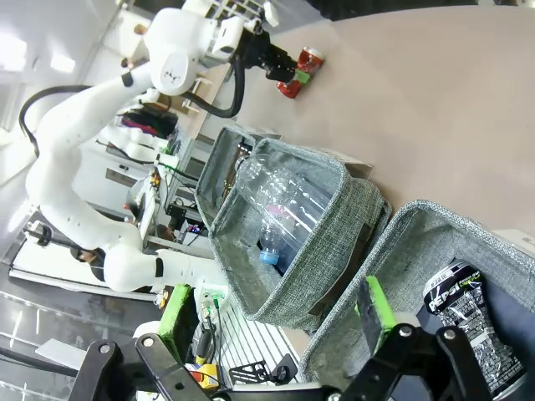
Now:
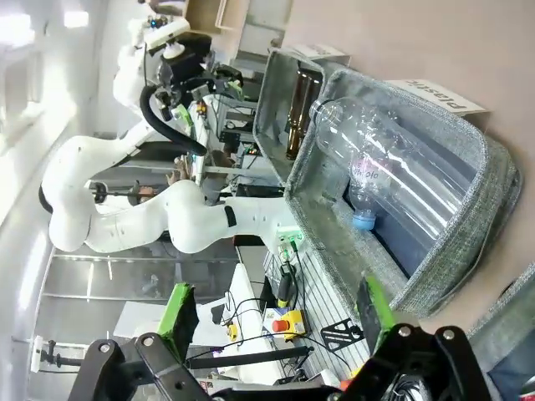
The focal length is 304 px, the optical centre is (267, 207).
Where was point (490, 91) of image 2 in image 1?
[373, 152]
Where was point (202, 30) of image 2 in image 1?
[171, 107]
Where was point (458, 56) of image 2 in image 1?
[355, 129]
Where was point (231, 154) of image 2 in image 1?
[174, 230]
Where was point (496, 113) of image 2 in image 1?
[375, 167]
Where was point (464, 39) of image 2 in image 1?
[361, 117]
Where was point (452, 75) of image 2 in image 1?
[348, 144]
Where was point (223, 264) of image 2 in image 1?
hidden
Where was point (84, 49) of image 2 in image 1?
[62, 96]
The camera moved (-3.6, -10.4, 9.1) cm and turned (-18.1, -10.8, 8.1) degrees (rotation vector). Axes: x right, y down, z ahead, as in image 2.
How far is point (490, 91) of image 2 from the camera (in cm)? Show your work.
Same point in image 1: (373, 152)
Lens distortion: too large to triangulate
Depth by eye ≈ 25.0 cm
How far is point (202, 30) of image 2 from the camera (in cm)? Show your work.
Same point in image 1: (171, 107)
Lens distortion: too large to triangulate
Depth by eye ≈ 201.6 cm
